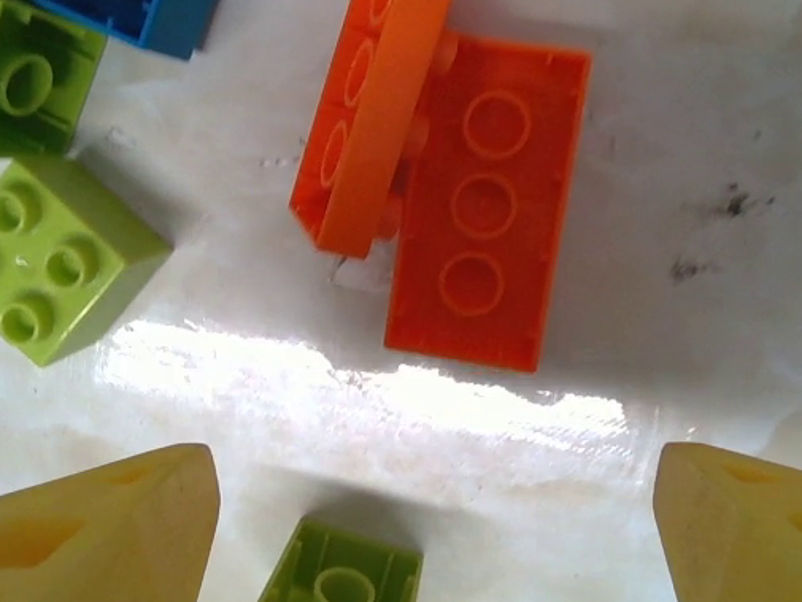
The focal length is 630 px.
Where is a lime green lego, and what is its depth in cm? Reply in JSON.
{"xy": [53, 256], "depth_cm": 12.3}
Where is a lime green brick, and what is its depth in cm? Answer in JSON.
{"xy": [331, 572], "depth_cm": 13.7}
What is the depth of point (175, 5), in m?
0.118
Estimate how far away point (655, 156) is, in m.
0.131
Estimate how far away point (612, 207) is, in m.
0.133
